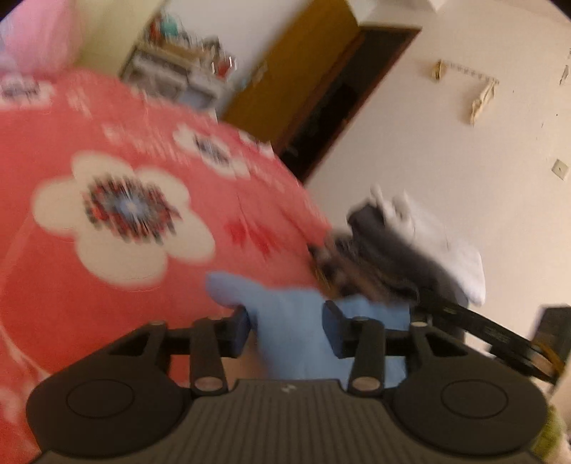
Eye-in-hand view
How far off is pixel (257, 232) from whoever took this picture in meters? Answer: About 0.44 metres.
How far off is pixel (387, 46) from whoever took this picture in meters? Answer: About 1.85 metres.
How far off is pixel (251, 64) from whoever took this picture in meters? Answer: About 1.92 metres.
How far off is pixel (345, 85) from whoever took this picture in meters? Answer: About 2.43 metres.
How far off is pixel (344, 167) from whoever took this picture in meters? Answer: About 1.81 metres.
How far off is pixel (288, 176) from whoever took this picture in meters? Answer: About 0.94 metres.
